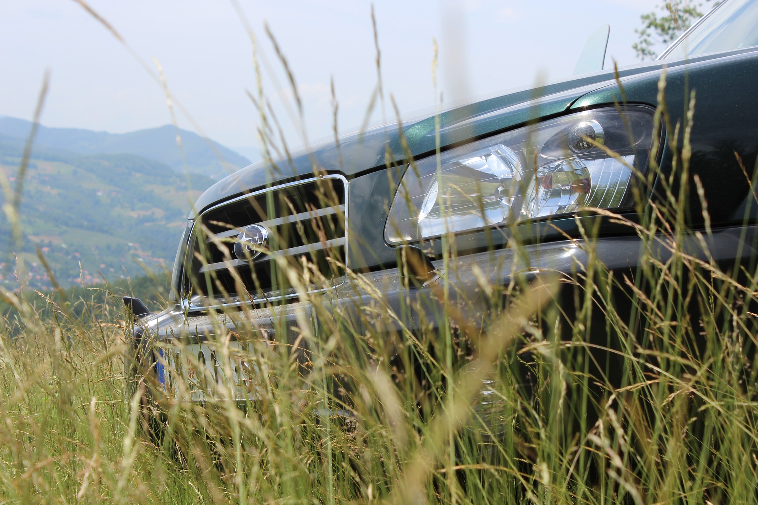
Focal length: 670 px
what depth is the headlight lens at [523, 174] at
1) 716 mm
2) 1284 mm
2
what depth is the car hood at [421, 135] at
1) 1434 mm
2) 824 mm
1
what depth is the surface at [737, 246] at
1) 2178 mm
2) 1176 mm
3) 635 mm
2
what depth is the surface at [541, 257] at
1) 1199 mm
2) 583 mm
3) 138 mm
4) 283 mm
1
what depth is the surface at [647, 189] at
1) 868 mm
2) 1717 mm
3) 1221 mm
3
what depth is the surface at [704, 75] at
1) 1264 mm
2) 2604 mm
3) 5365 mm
1
